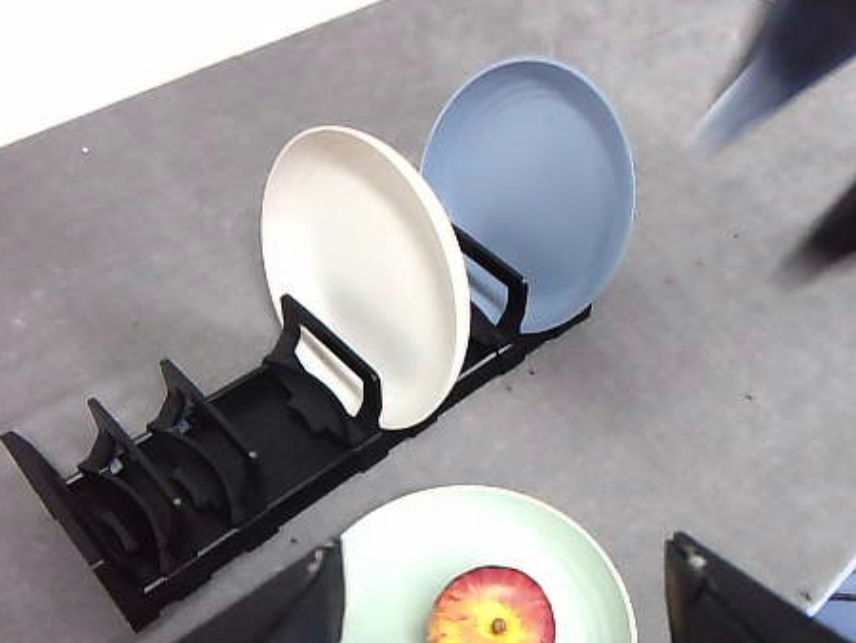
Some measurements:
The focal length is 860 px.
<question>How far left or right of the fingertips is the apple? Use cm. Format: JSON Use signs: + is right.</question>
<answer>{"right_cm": -0.9}</answer>
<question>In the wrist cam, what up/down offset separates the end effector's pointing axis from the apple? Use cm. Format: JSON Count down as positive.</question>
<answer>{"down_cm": 21.5}</answer>
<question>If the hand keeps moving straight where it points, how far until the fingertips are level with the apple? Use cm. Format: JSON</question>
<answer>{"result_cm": 27.6}</answer>
